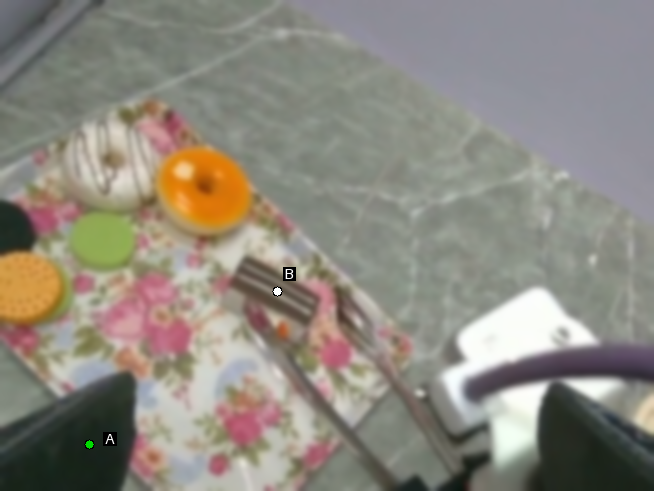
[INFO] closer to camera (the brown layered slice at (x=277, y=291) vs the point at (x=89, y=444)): point at (x=89, y=444)
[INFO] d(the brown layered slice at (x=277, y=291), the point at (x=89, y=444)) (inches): 14.9
